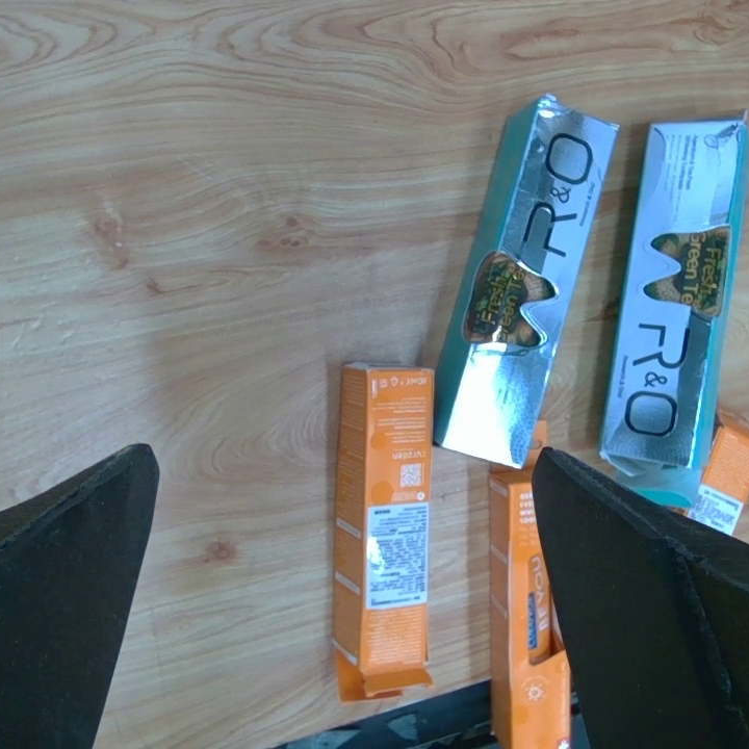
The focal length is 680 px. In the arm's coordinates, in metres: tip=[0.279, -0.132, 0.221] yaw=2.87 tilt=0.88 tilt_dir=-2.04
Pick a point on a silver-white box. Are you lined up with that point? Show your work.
Silver-white box: at (524, 296)
Where the gripper would land if lowered vertically: (254, 408)
Gap right in the image ≈ 0.132 m
Gap up in the image ≈ 0.059 m
Image right, in the arm's axes = (cos(yaw), sin(yaw)) = (cos(2.87), sin(2.87)) = (-0.963, 0.268)
Image up, in the arm's axes = (-sin(yaw), cos(yaw)) = (-0.268, -0.963)
Move = gap right × image right + gap up × image up = 0.132 × (-0.963, 0.268) + 0.059 × (-0.268, -0.963) = (-0.143, -0.021) m
Goal = tip + move = (0.279, -0.132) + (-0.143, -0.021) = (0.136, -0.153) m
Distance to move = √((-0.143)² + (-0.021)²) = 0.145 m
Lined up (within 0.02 m)? 0.145 ≥ 0.02, so no
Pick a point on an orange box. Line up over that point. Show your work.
Orange box: at (384, 523)
Where the gripper would land if lowered vertically: (254, 408)
Gap right in the image ≈ 0.062 m
Gap up in the image ≈ -0.056 m
Image right, in the arm's axes = (cos(yaw), sin(yaw)) = (cos(2.87), sin(2.87)) = (-0.963, 0.268)
Image up, in the arm's axes = (-sin(yaw), cos(yaw)) = (-0.268, -0.963)
Move = gap right × image right + gap up × image up = 0.062 × (-0.963, 0.268) + (-0.056) × (-0.268, -0.963) = (-0.045, 0.071) m
Goal = tip + move = (0.279, -0.132) + (-0.045, 0.071) = (0.234, -0.061) m
Distance to move = √((-0.045)² + 0.071²) = 0.084 m
Lined up before moving (within 0.02 m)? 0.084 ≥ 0.02, so no
